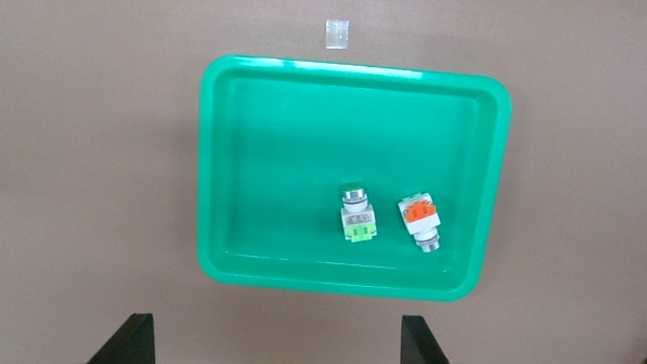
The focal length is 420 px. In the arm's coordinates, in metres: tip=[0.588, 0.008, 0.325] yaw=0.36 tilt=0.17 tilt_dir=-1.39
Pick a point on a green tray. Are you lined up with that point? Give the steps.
Green tray: at (292, 129)
Where the gripper would land: (305, 146)
Offset right in the image ≈ -0.014 m
Offset up in the image ≈ 0.020 m
Image right, in the arm's axes = (cos(yaw), sin(yaw)) = (cos(0.36), sin(0.36)) = (0.936, 0.352)
Image up, in the arm's axes = (-sin(yaw), cos(yaw)) = (-0.352, 0.936)
Move = offset right · image right + offset up · image up = -0.014 · (0.936, 0.352) + 0.020 · (-0.352, 0.936) = (-0.020, 0.014) m
Target = tip + move = (0.588, 0.008) + (-0.020, 0.014) = (0.568, 0.022) m
Length of the move = √((-0.020)² + 0.014²) = 0.024 m
Lined up (within 0.02 m)? 0.024 ≥ 0.02, so no
